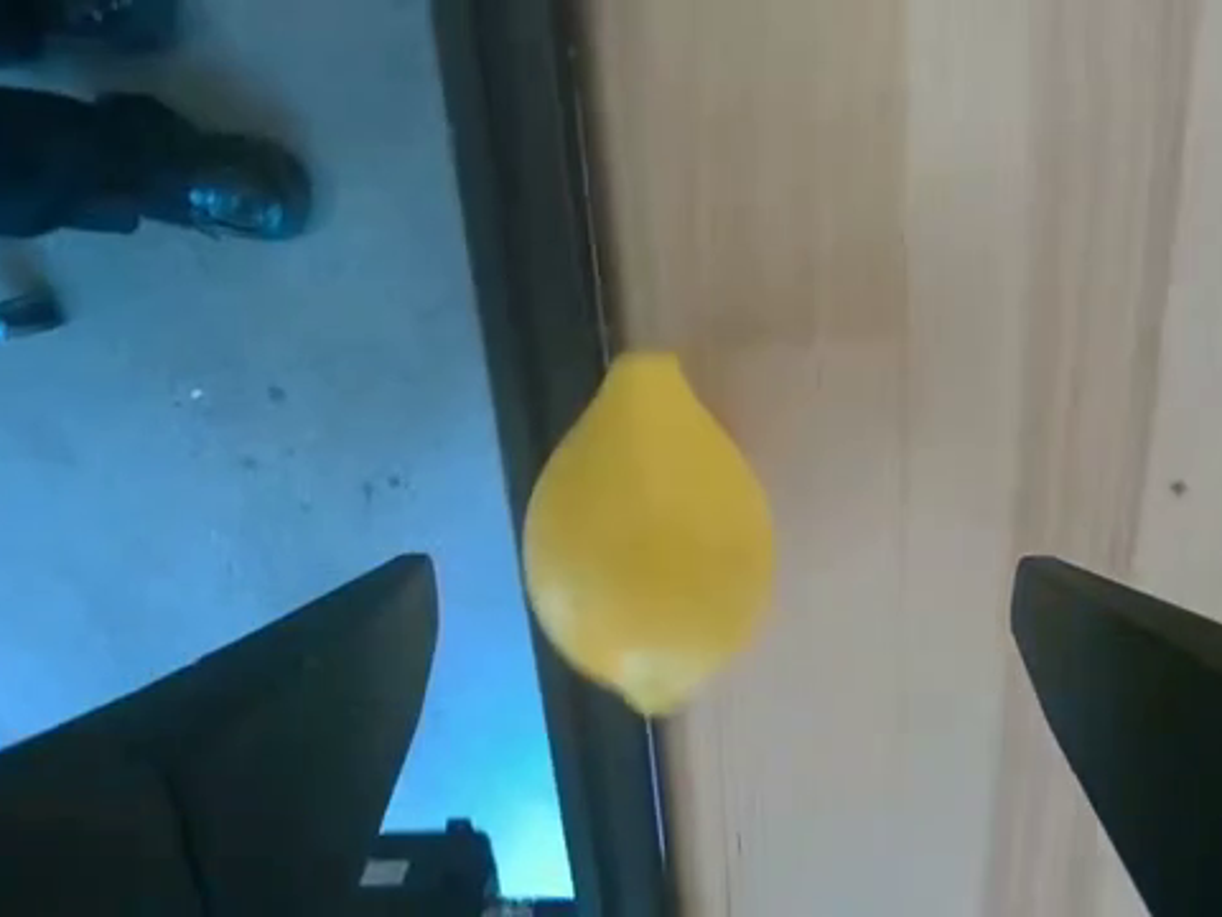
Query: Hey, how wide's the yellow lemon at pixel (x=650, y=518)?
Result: My estimate is 4.4 cm.
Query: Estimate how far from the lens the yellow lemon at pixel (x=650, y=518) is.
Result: 13.8 cm.
